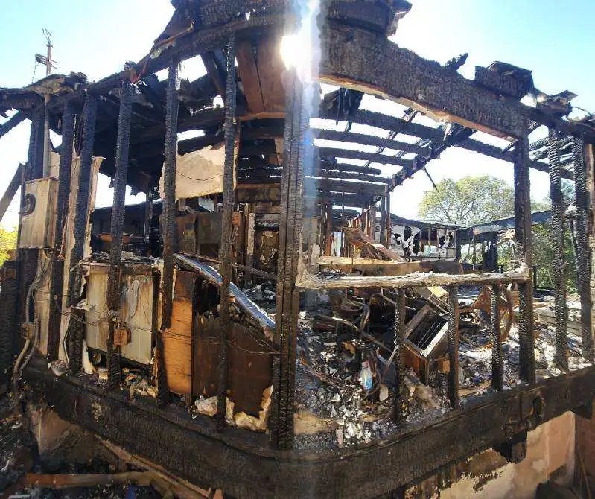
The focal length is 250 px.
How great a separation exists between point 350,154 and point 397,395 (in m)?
4.65

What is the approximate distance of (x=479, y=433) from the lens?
2.85 metres

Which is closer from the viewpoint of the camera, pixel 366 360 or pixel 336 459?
pixel 336 459

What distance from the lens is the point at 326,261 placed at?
3.72m

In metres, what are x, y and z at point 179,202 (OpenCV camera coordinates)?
(-2.39, -0.96, 5.07)

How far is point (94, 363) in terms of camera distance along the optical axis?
338 centimetres

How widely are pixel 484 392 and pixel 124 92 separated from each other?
5.81 meters

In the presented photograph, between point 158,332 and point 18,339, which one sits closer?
point 158,332

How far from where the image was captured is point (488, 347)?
4301 mm

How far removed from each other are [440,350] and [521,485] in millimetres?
2985

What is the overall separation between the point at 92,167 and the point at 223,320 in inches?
125

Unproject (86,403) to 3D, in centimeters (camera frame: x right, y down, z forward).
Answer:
(-262, 190, 309)

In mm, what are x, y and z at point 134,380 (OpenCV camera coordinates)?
(-1982, 1588, 3031)

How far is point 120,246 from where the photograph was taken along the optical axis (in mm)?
3068

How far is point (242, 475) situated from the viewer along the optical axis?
2.23 m

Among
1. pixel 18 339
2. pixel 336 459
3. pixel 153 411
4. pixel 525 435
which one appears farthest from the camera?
pixel 18 339

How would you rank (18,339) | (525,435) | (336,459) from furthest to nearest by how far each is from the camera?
(18,339), (525,435), (336,459)

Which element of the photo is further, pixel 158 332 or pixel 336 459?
pixel 158 332

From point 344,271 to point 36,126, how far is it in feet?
18.7

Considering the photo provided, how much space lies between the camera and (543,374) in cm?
355

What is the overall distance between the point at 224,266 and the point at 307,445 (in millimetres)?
1725

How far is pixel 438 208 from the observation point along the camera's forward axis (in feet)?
89.2

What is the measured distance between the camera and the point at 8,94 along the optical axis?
4000 mm
